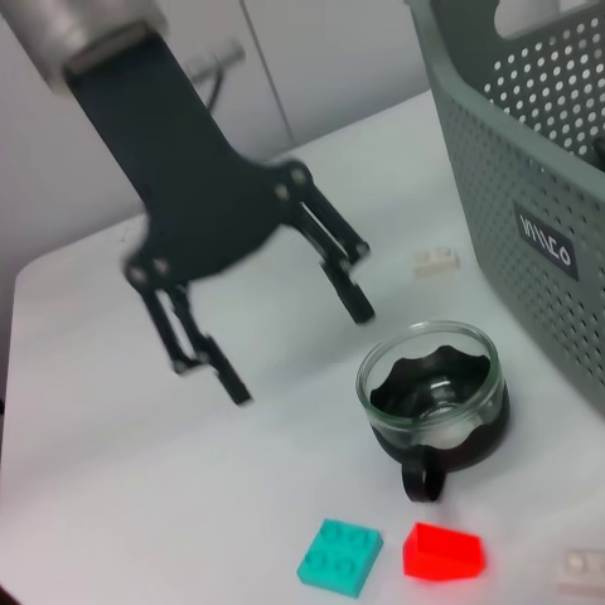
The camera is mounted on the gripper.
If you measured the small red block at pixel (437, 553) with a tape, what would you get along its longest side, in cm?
3.8 cm.
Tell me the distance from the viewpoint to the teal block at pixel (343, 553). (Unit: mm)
Depth: 369 mm.
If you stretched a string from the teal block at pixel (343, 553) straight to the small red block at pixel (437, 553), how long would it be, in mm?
Straight line: 50 mm.
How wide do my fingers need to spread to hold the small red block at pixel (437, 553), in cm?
Best guess: 2.2 cm.
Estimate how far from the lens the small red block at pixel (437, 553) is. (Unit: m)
Roughly 0.345 m.
